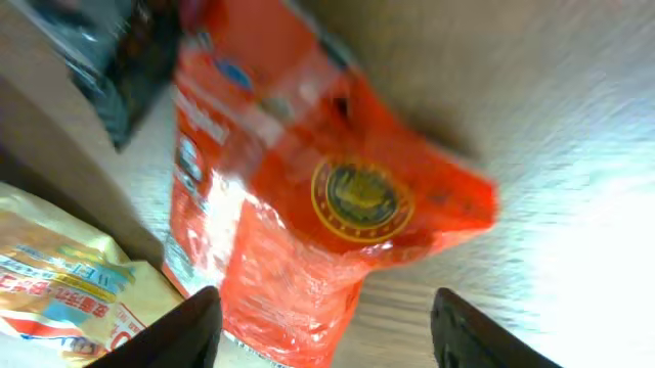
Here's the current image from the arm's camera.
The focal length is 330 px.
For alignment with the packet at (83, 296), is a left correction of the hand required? yes
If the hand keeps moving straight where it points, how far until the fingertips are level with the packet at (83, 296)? 6.8 cm
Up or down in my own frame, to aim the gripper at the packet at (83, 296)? down
